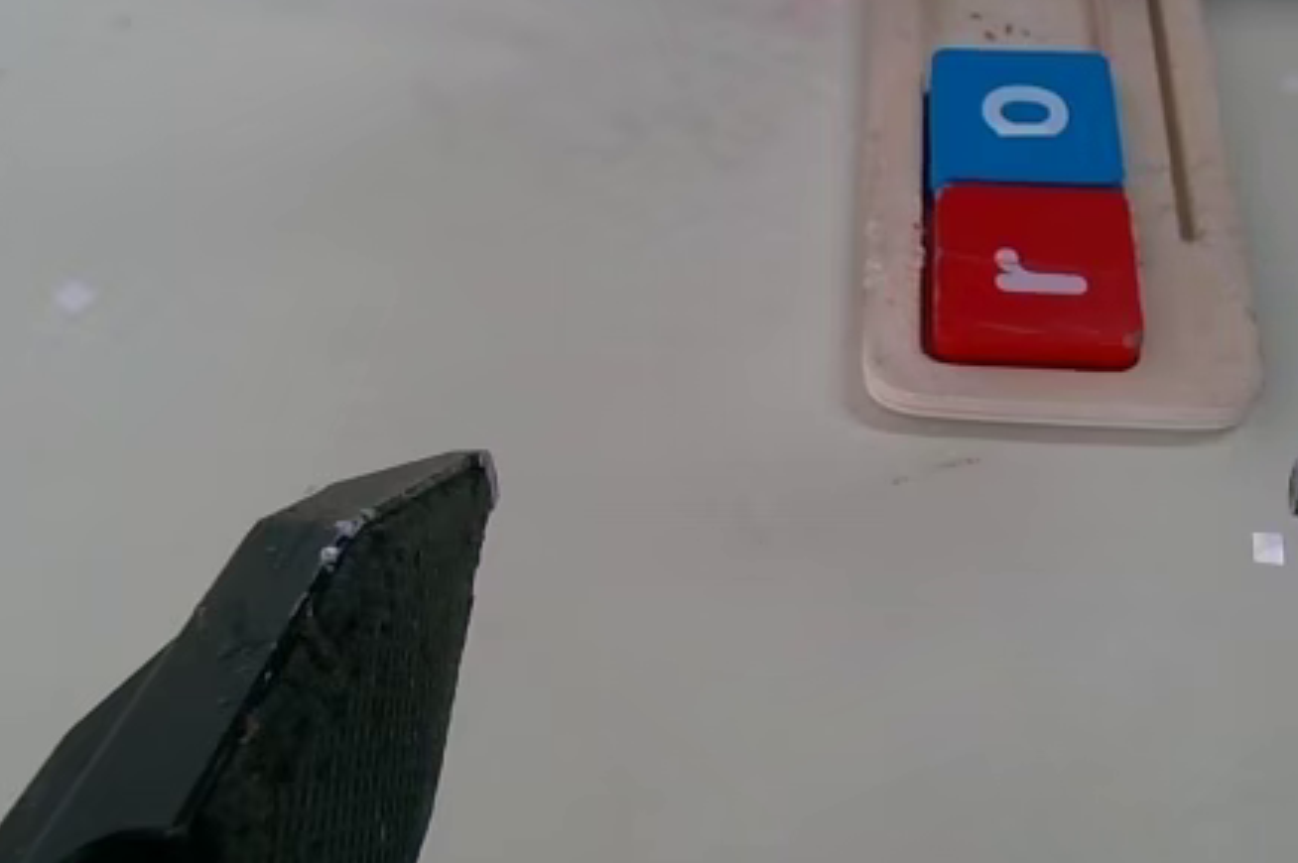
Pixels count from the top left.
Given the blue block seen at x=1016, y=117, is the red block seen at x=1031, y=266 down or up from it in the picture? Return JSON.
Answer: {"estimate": "down"}
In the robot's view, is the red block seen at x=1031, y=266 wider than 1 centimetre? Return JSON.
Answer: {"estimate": true}
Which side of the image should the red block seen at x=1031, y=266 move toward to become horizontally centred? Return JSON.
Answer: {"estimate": "left"}
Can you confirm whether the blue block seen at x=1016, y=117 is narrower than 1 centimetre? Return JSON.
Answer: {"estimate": false}
